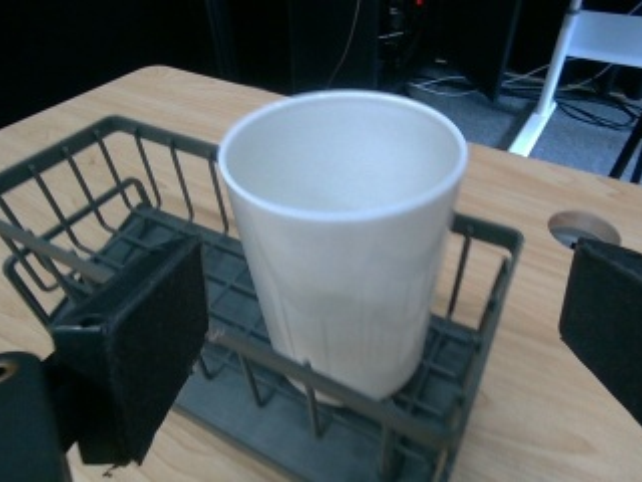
[request] Roughly how much farther back than the white cup @ (348, 231) is the surface at (249, 169)?
[reply] 3.9 cm
[request] Roughly how much farther back than the surface at (133, 420) is the surface at (324, 350)?
[reply] 7.5 cm
[request] Roughly how much farther back than the surface at (402, 368) is the surface at (199, 61)?
[reply] 131.9 cm
[request] Please report the distance between the lens and the surface at (360, 151).
[reply] 16.1 cm
